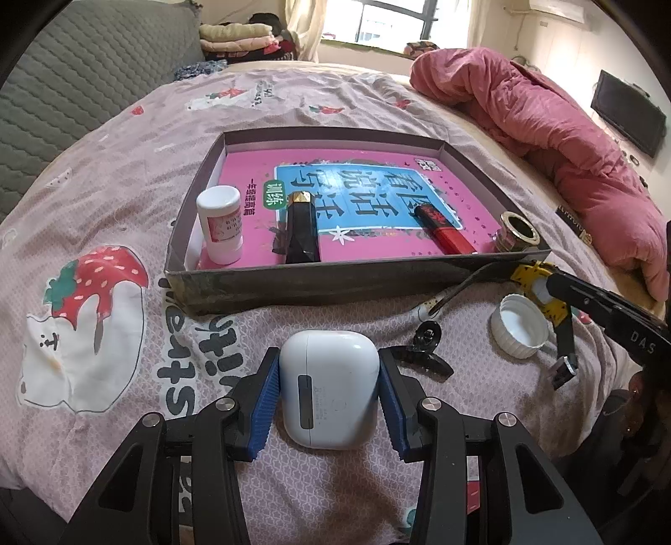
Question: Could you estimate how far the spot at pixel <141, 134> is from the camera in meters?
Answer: 0.306

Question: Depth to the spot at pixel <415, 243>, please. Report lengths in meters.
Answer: 0.198

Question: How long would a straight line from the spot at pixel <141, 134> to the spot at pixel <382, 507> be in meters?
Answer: 0.570

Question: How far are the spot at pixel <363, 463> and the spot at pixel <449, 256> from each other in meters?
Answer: 0.128

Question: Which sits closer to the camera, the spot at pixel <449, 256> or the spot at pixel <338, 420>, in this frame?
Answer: spot at pixel <338, 420>

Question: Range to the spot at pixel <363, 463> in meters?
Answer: 0.108

